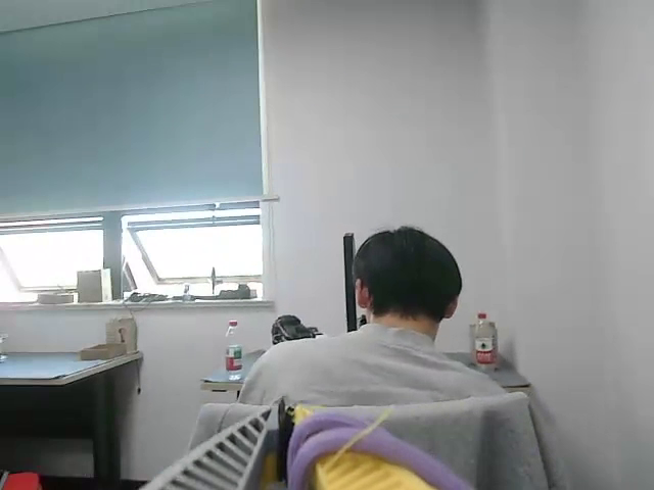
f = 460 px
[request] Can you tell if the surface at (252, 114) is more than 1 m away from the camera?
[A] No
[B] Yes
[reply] [B]
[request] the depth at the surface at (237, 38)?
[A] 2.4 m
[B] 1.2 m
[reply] [A]
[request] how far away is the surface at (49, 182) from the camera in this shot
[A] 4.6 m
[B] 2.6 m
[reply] [B]
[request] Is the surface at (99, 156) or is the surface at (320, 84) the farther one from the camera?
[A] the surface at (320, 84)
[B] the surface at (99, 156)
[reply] [B]
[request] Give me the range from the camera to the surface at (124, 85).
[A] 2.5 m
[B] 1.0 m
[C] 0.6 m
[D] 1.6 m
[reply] [A]
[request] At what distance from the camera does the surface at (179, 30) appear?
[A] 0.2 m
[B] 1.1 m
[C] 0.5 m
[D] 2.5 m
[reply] [D]
